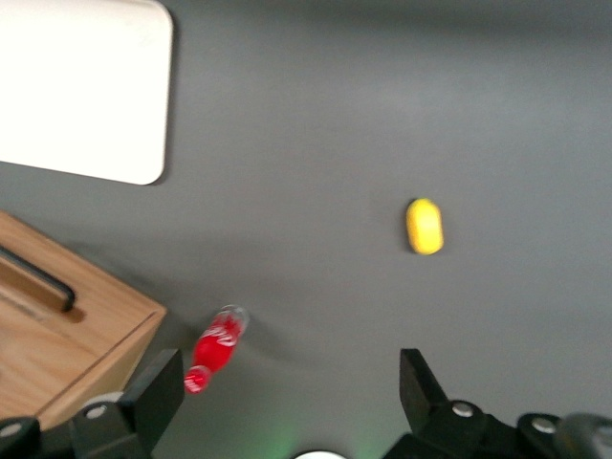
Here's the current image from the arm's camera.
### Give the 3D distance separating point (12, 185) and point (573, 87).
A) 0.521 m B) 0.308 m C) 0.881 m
C)

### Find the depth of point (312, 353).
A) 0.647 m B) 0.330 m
A)

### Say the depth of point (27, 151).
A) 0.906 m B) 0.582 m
B)

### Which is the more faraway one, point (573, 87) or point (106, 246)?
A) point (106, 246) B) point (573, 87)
A)

